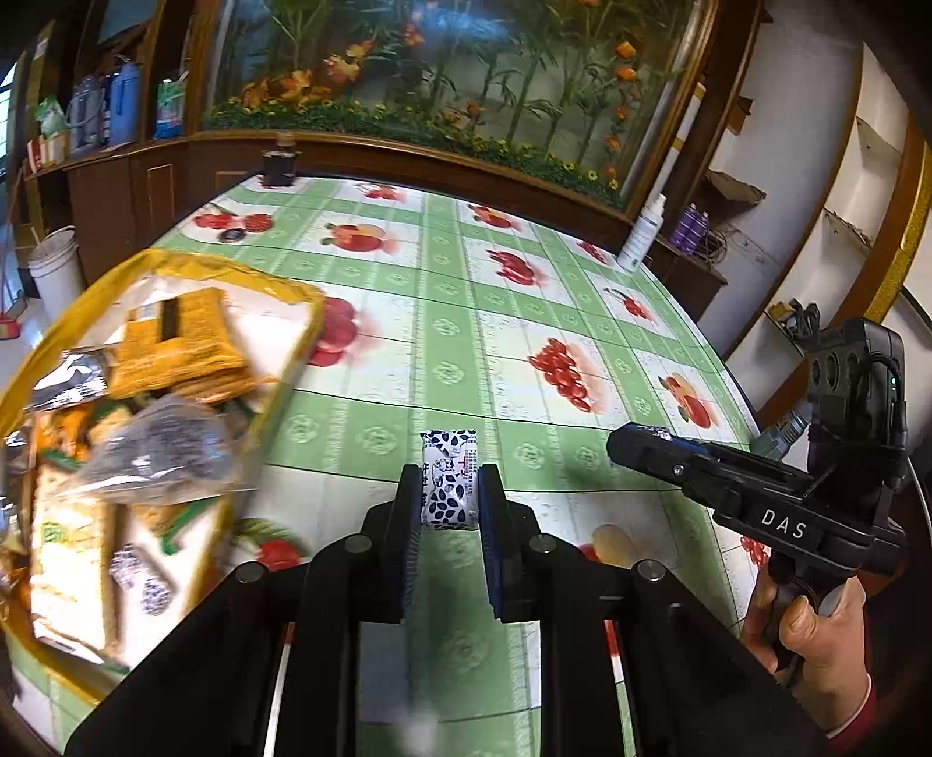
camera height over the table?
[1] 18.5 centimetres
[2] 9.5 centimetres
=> [1] 18.5 centimetres
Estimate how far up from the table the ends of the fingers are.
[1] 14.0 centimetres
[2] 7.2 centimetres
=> [2] 7.2 centimetres
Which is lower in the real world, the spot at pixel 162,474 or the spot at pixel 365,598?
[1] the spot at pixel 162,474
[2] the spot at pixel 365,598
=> [1] the spot at pixel 162,474
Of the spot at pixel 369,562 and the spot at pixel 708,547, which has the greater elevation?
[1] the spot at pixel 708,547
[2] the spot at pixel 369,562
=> [2] the spot at pixel 369,562
